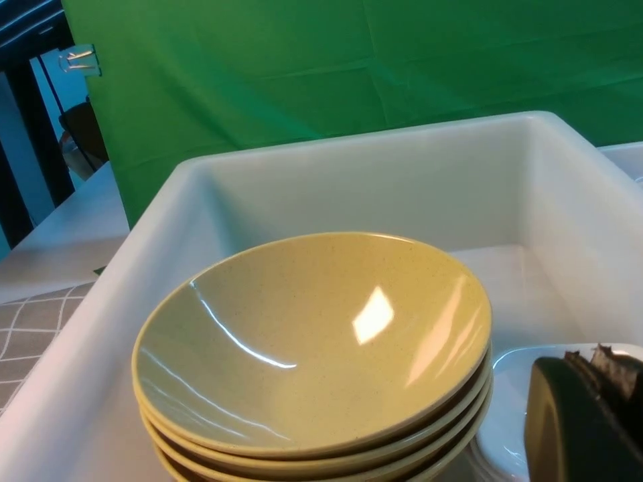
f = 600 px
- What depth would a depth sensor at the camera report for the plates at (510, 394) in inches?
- about 15.7 inches
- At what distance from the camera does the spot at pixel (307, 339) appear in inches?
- about 16.6 inches
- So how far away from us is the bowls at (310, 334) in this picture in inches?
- about 16.7 inches
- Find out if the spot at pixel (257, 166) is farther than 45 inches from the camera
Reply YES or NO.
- NO
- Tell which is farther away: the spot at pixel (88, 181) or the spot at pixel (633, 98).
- the spot at pixel (88, 181)
